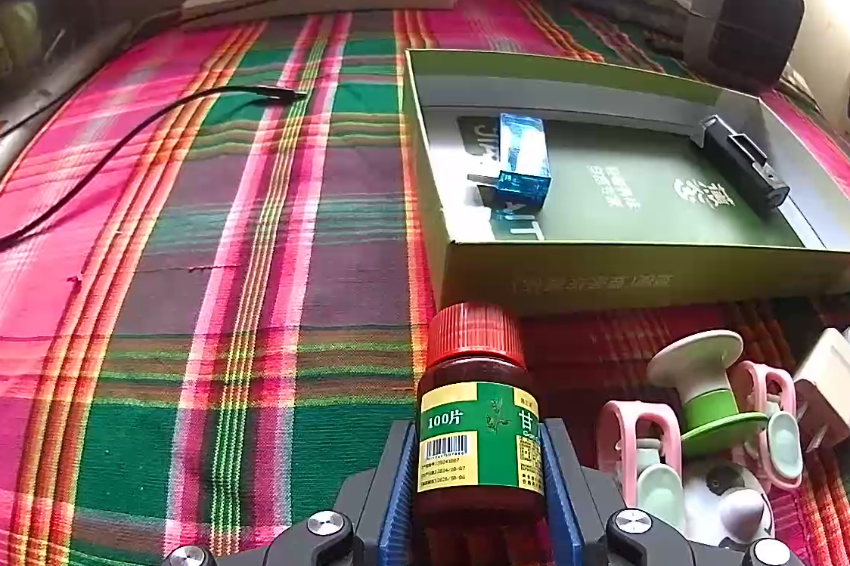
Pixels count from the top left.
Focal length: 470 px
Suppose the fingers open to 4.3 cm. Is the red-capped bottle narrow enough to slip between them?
Yep.
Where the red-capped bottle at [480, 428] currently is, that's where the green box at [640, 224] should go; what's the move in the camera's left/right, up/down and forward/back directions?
7.4 cm left, 6.6 cm down, 9.9 cm back.
